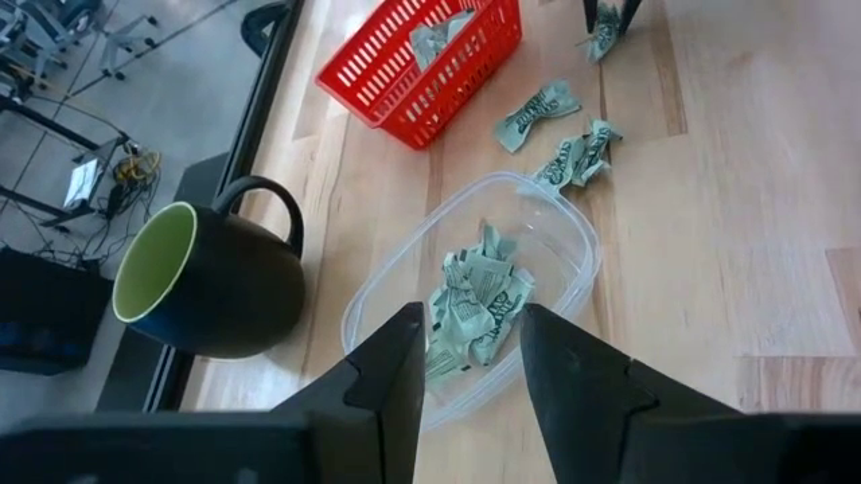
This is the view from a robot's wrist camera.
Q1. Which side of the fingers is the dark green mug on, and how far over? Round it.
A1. 15 centimetres to the left

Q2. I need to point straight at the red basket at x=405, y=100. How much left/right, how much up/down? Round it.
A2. 3 centimetres to the left / 5 centimetres up

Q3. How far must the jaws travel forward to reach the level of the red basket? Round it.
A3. 22 centimetres

